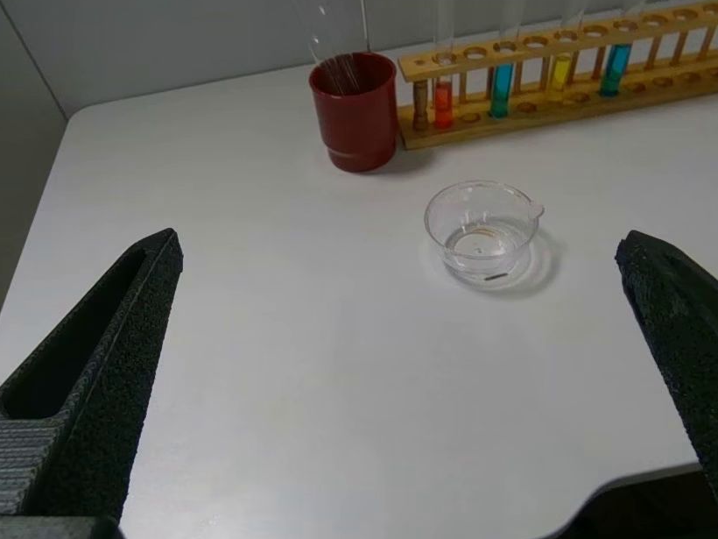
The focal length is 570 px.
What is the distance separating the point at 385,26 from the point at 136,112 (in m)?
0.323

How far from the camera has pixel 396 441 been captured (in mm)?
368

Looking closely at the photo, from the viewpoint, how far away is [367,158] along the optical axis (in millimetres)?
536

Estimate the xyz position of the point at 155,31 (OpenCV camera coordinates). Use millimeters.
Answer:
(-244, -285, 670)

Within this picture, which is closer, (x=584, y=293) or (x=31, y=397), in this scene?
(x=31, y=397)

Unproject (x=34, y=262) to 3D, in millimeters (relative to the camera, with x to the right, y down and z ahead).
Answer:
(-302, -7, 521)

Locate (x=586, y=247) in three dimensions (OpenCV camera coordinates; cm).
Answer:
(18.3, -1.8, 45.5)

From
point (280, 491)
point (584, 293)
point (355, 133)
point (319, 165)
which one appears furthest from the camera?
point (319, 165)

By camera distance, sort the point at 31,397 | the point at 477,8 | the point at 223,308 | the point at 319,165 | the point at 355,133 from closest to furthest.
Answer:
the point at 31,397 < the point at 223,308 < the point at 355,133 < the point at 319,165 < the point at 477,8

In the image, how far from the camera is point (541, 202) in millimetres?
497

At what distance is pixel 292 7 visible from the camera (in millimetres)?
668

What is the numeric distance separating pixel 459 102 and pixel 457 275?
0.744ft

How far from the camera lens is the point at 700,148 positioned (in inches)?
20.33

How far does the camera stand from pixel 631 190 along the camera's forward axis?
0.492 metres

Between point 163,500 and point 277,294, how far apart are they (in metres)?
0.173

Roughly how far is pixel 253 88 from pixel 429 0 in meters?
0.239

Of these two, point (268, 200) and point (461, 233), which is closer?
point (461, 233)

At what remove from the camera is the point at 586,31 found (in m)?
0.529

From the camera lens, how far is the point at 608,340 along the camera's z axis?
398 mm

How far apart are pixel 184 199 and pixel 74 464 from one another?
1.657 feet

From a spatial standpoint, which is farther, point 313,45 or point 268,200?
point 313,45

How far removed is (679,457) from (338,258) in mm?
281

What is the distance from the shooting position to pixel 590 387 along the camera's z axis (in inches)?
14.81
